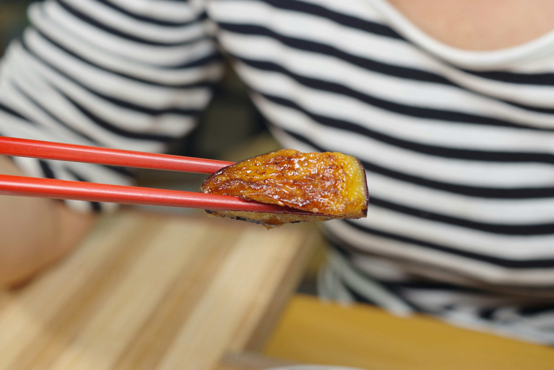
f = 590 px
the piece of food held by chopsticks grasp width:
2.2 cm
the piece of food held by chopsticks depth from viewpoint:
18.8 cm
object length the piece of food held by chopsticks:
5.3 cm
